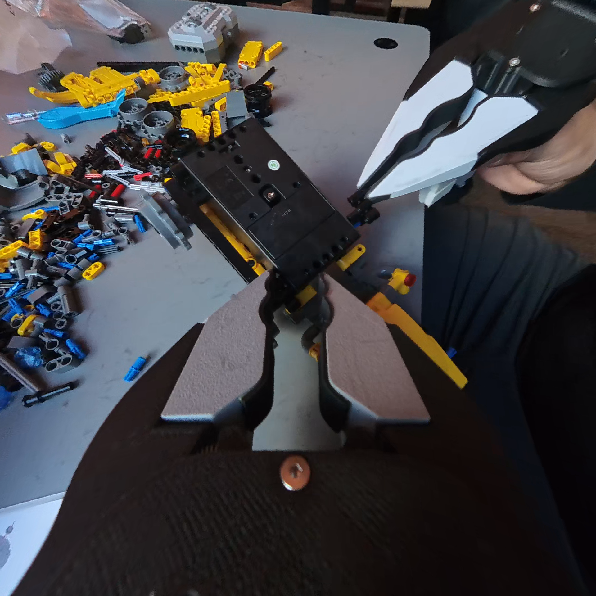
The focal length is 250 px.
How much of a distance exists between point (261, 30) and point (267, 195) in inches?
16.57

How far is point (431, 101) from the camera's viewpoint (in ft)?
0.52

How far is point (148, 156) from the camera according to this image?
24.7 cm

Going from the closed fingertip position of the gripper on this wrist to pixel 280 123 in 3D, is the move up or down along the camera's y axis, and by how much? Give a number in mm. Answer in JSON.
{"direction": "up", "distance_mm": 181}

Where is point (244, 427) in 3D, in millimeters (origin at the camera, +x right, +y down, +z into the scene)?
(-15, 37, 71)

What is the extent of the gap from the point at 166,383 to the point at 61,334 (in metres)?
0.15

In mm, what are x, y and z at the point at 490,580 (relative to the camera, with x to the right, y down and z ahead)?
(29, 43, 38)

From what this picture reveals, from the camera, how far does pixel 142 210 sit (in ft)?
0.44

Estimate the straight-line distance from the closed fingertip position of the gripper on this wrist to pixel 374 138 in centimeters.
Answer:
21.6

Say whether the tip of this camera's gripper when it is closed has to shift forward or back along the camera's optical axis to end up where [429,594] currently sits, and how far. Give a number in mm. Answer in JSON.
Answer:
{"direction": "back", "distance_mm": 115}

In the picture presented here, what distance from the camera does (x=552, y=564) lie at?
0.17 metres

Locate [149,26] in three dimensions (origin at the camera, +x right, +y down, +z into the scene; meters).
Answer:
(-0.212, -0.389, 0.358)

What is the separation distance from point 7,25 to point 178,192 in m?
0.36

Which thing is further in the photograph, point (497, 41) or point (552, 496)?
point (552, 496)

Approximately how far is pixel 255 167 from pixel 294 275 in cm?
7.2

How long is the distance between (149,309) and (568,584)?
1.135ft

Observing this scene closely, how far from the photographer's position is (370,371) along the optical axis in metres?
0.08

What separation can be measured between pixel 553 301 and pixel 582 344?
0.247 feet

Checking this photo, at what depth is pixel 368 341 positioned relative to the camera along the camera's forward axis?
0.09m

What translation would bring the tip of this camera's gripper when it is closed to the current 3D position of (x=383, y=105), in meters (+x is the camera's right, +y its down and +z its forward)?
(0.102, -0.215, 0.146)

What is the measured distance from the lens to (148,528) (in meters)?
0.04

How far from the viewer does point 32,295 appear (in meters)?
0.18

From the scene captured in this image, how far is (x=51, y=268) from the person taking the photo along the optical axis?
187 mm

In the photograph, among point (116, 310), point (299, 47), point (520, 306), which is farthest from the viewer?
point (299, 47)

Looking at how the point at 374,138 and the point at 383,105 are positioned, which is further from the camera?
the point at 383,105

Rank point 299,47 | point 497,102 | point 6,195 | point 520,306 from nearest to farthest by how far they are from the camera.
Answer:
1. point 497,102
2. point 6,195
3. point 520,306
4. point 299,47

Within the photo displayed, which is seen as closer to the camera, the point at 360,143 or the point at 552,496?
the point at 552,496
